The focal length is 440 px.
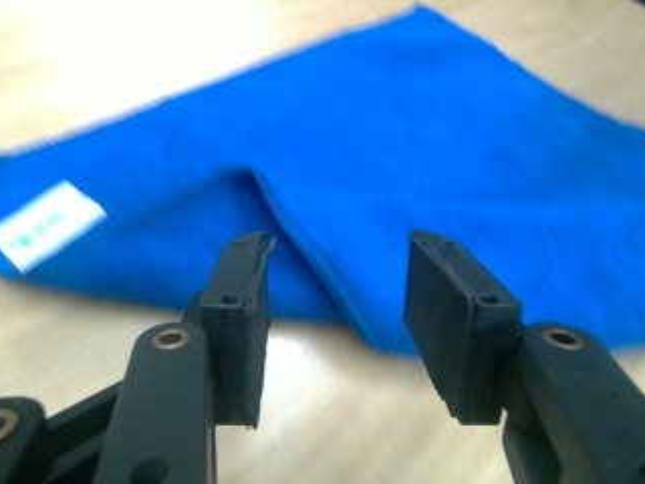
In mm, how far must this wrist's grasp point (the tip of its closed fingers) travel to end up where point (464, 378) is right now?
45

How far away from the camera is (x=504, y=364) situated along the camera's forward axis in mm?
76

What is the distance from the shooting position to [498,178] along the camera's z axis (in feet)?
0.721

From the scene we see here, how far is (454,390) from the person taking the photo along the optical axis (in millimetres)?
80

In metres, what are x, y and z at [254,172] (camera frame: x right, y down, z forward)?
(-0.028, -0.028, 0.177)

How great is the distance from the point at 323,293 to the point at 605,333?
0.115 m

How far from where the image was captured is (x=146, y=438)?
0.161 ft

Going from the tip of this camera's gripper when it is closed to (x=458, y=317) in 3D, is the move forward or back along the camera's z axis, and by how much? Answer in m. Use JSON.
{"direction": "back", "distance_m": 0.035}

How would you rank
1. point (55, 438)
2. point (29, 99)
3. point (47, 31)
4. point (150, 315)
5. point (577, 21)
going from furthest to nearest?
point (577, 21) > point (47, 31) > point (29, 99) > point (150, 315) > point (55, 438)

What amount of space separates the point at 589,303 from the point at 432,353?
13.0 cm

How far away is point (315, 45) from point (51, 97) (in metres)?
0.143

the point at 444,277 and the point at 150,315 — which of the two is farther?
the point at 150,315

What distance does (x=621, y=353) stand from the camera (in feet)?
0.595

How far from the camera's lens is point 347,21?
27.8 centimetres

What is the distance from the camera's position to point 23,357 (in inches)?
4.99

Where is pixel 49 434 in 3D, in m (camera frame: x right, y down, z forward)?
(-0.038, 0.027, 0.057)

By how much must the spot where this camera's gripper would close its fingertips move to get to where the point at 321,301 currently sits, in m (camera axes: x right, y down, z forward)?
(-0.003, 0.015, 0.045)

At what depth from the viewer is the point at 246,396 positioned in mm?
75

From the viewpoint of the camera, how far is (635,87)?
30.9 centimetres

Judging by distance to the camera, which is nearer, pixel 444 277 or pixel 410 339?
pixel 444 277

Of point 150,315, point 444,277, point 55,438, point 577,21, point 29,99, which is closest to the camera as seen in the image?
point 55,438

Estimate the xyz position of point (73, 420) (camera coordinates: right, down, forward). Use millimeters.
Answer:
(-36, 26, 60)

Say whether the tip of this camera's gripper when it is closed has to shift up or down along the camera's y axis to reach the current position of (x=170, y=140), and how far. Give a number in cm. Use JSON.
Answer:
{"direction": "up", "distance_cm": 5.1}

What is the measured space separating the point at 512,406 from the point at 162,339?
0.058 meters

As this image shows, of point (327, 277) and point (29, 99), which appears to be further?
point (29, 99)

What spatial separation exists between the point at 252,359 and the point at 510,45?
1.018 ft
